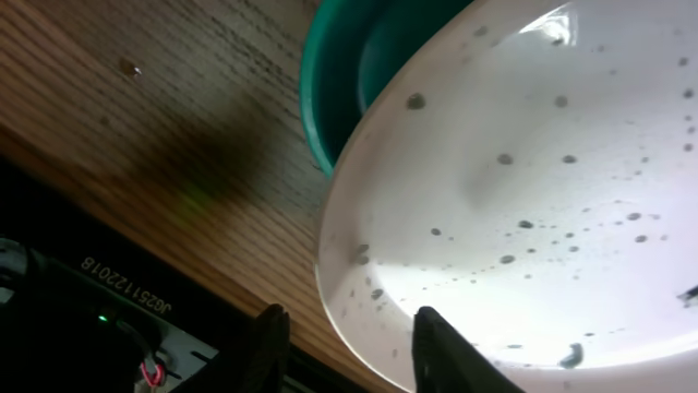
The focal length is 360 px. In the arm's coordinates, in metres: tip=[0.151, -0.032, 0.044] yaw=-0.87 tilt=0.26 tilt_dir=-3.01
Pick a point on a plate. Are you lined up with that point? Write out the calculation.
Plate: at (509, 214)
Spot straight below the gripper: (360, 247)
Offset right in the image ≈ 0.045 m
Offset up in the image ≈ 0.014 m
Image right, in the arm's axes = (cos(yaw), sin(yaw)) = (cos(-0.87), sin(-0.87)) = (0.645, -0.764)
Image up, in the arm's axes = (-sin(yaw), cos(yaw)) = (0.764, 0.645)
Move = offset right × image right + offset up × image up = 0.045 × (0.645, -0.764) + 0.014 × (0.764, 0.645) = (0.040, -0.025) m
New position = tip + move = (0.151, -0.032) + (0.040, -0.025) = (0.191, -0.057) m
Distance to move = √(0.040² + (-0.025)²) = 0.047 m
Lined up (within 0.02 m)? 0.047 ≥ 0.02, so no
